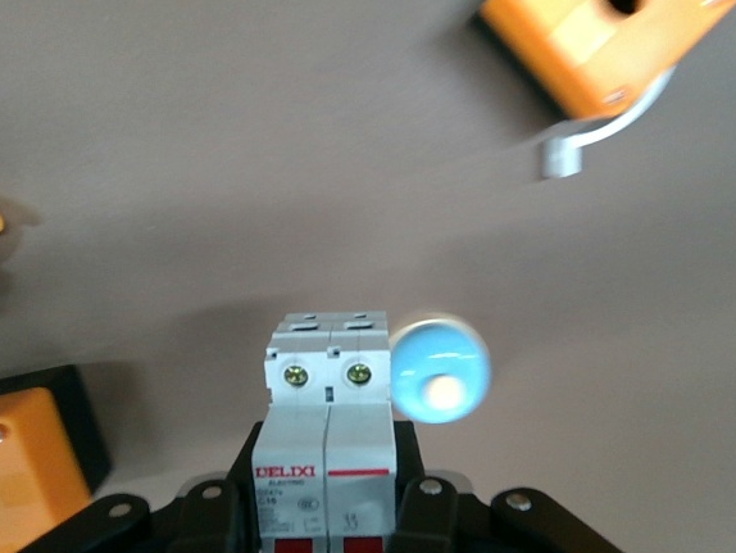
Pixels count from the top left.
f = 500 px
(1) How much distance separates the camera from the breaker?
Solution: around 13.0 cm
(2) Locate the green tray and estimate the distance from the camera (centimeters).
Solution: green tray not visible
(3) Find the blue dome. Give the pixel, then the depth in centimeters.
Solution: 439,370, 27.1 cm
